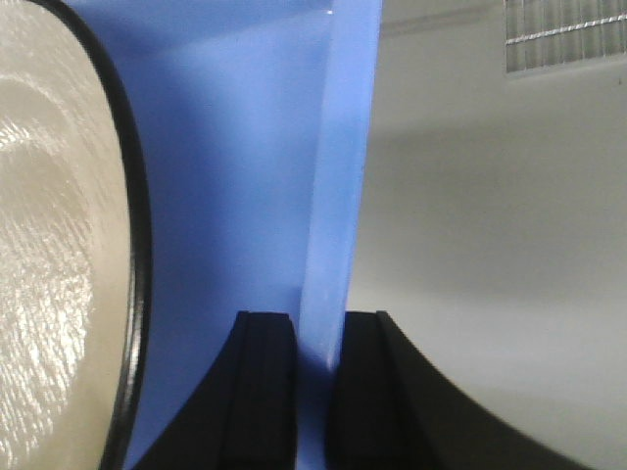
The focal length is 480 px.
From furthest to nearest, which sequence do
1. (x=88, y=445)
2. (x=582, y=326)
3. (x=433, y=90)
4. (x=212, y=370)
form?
1. (x=433, y=90)
2. (x=582, y=326)
3. (x=88, y=445)
4. (x=212, y=370)

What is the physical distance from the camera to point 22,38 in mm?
160

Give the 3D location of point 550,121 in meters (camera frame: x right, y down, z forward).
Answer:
(0.512, -0.210, 1.054)

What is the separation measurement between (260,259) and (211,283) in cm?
2.2

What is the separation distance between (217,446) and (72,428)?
10.3 centimetres

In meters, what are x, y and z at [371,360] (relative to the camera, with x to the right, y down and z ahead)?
(0.011, 0.027, 0.093)

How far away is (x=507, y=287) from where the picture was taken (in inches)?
41.37

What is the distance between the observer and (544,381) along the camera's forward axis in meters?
1.002

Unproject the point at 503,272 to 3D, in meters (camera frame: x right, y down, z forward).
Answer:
(0.441, 0.125, 1.130)

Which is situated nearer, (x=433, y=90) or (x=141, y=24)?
(x=141, y=24)

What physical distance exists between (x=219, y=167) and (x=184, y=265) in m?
0.037

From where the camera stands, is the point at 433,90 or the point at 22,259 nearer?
the point at 22,259

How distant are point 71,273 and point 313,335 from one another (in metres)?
0.104

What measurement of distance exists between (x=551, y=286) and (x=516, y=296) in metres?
0.093

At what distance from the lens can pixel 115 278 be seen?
5.64 inches

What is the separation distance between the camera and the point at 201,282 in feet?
0.567

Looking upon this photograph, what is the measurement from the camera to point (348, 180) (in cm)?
10.4

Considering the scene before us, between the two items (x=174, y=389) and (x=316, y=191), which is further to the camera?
(x=174, y=389)

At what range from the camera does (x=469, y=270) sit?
995 mm

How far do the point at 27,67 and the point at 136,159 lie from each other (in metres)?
0.099

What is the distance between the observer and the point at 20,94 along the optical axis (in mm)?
174

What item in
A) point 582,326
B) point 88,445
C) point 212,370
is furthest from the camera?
point 582,326

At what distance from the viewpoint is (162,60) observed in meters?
0.182
